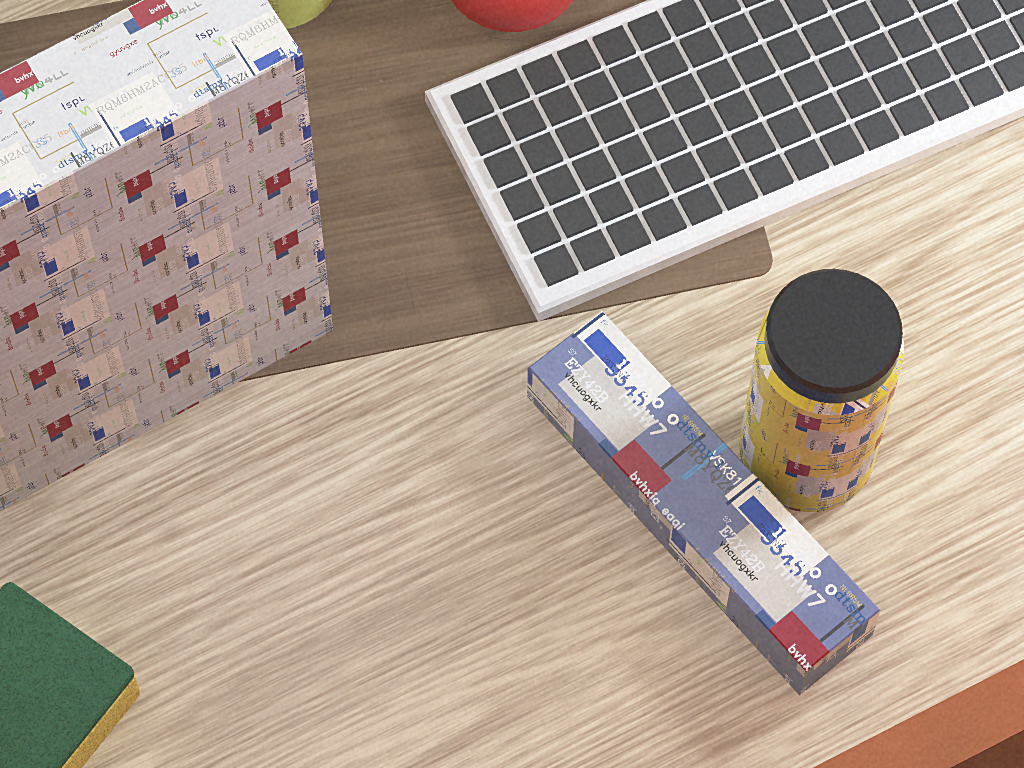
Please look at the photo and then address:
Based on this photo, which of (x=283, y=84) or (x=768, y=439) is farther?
(x=768, y=439)

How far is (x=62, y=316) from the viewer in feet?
4.687

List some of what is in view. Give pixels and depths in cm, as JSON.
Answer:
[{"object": "jar", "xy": [821, 388], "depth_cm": 143.8}]

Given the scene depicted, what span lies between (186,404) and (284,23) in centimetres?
20.5

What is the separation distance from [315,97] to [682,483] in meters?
0.279

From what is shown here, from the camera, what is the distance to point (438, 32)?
1664 mm

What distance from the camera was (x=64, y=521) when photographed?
5.137ft

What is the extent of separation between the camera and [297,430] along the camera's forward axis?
1.584 meters

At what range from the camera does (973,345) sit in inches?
63.08

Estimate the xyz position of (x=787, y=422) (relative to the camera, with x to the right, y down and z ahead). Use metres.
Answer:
(0.121, 0.017, 1.476)

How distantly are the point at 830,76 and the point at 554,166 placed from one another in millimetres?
142

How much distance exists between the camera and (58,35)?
1.663 metres

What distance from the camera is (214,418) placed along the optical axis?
1586 mm

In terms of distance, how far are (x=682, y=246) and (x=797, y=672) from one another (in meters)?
0.220

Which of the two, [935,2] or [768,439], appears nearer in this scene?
[768,439]

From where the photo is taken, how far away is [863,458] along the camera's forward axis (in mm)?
1520

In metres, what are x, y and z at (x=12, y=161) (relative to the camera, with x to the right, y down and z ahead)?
(-0.197, -0.088, 1.328)

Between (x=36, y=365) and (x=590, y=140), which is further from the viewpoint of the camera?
(x=590, y=140)
